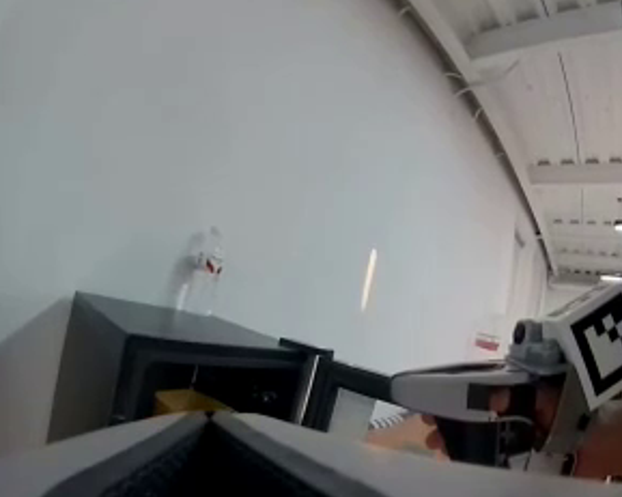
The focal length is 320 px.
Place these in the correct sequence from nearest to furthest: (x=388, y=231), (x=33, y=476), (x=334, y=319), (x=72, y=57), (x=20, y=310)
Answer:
1. (x=33, y=476)
2. (x=20, y=310)
3. (x=72, y=57)
4. (x=334, y=319)
5. (x=388, y=231)

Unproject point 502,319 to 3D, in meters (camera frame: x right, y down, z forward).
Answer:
(1.538, 0.538, 2.555)

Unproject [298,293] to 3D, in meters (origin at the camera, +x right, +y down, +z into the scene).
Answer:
(-0.040, 0.150, 1.087)

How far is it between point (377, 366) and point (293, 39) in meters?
1.398

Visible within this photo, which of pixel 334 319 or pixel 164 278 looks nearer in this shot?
pixel 164 278

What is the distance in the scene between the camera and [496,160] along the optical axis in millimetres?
2916

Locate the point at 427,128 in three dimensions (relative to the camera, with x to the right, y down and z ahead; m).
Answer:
(0.661, -0.653, 1.804)

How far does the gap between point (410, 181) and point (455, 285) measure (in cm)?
89.3

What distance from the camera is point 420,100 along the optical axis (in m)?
1.757

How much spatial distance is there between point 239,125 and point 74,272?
0.602 meters

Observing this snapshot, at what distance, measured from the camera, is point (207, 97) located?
0.802 meters

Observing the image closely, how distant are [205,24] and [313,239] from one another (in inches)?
29.64

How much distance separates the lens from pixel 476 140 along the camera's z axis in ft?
8.140

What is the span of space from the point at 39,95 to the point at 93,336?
1.715ft

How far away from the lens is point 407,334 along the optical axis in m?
1.713

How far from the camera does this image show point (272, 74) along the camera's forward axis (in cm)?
97.3

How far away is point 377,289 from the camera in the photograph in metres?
1.456

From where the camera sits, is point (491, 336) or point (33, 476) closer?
point (33, 476)

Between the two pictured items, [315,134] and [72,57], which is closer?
[72,57]

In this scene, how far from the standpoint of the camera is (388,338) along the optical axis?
1.566 metres

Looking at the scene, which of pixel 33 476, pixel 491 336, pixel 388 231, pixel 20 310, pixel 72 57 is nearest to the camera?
pixel 33 476

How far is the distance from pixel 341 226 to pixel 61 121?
96.8 centimetres

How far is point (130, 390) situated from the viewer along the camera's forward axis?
0.341 metres
